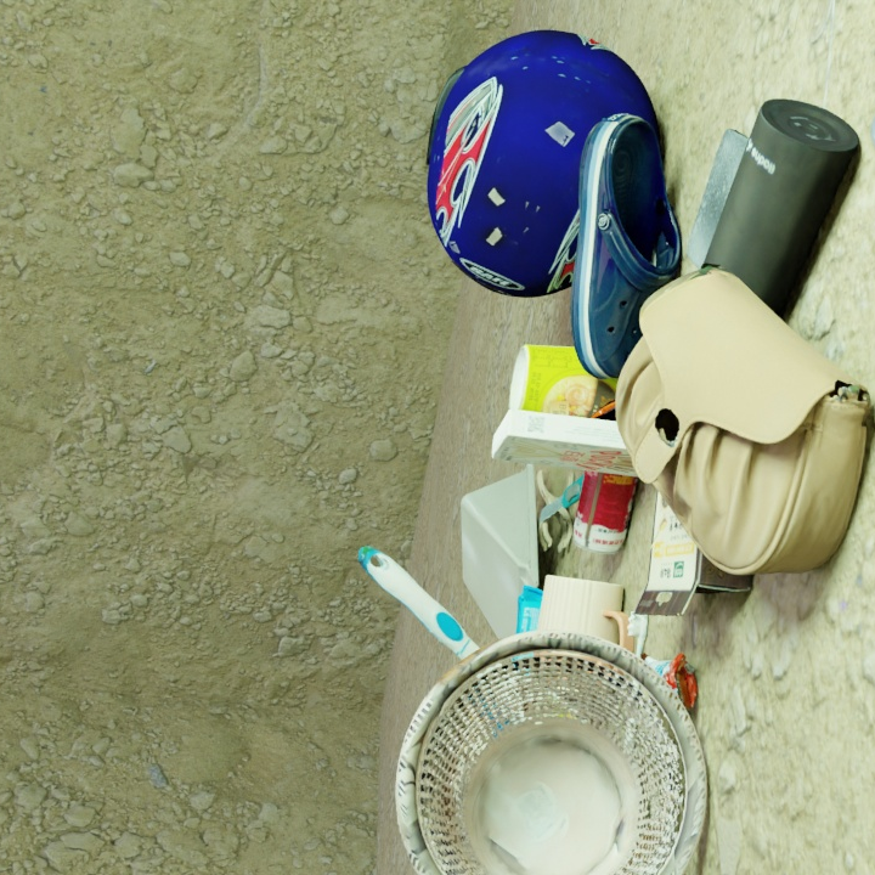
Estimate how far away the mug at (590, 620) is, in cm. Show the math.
Endpoints: (536, 629), (633, 644)
True size ≈ 9.5 cm
Size in the image = sqrt((633 - 536)^2 + (644 - 629)^2) = 98 px
Focal length ≈ 1120 px
Distance from the camera = focal length * true size / size in the image = 1120 * 9.5 / 98 = 108.6 cm
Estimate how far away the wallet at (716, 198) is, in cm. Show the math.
Endpoints: (738, 131), (690, 263)
True size ≈ 11.7 cm
Size in the image = sqrt((738 - 690)^2 + (263 - 131)^2) = 140 px
Distance from the camera = focal length * true size / size in the image = 1120 * 11.7 / 140 = 93.6 cm
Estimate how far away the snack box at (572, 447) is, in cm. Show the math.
Endpoints: (491, 441), (629, 456)
True size ≈ 12.6 cm
Size in the image = sqrt((629 - 491)^2 + (456 - 441)^2) = 139 px
Distance from the camera = focal length * true size / size in the image = 1120 * 12.6 / 139 = 101.5 cm
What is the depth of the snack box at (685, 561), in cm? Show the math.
Endpoints: (647, 580), (753, 580)
True size ≈ 8.1 cm
Size in the image = 753 - 647 = 106 px
Distance from the camera = focal length * true size / size in the image = 1120 * 8.1 / 106 = 85.6 cm
